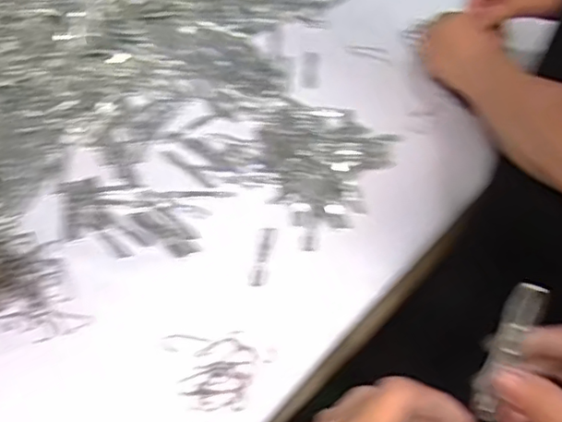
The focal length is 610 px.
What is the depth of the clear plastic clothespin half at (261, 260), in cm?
57.0
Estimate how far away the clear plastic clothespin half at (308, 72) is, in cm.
74.8
